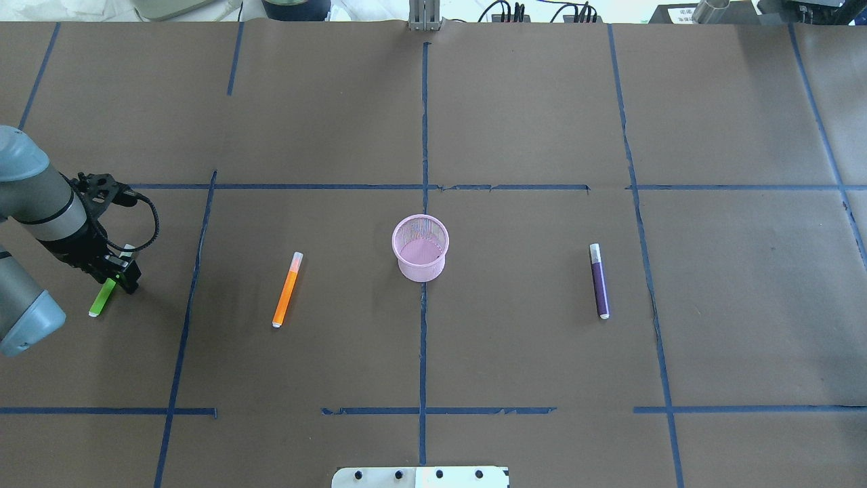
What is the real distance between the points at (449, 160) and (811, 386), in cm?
72.4
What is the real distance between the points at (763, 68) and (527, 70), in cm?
49.7
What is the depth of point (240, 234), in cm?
85.8
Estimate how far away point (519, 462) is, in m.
0.731
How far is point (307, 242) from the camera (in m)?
0.857
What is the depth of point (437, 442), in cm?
73.9
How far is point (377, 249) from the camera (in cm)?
85.3
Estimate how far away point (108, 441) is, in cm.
73.5
